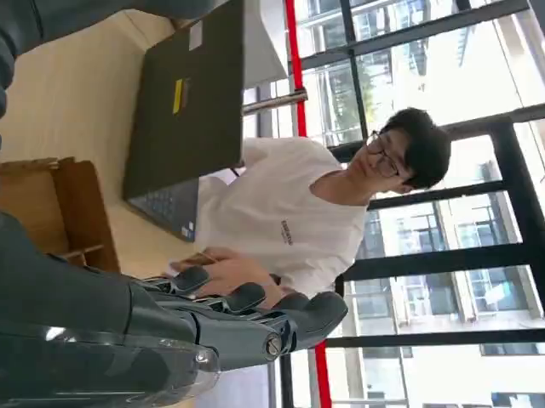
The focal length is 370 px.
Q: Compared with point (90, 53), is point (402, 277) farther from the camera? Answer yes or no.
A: yes
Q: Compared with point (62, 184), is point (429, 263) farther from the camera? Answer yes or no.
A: yes
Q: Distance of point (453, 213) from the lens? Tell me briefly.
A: Roughly 3.01 m from the viewpoint.
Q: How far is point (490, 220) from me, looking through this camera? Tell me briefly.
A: Somewhere near 2.90 m.
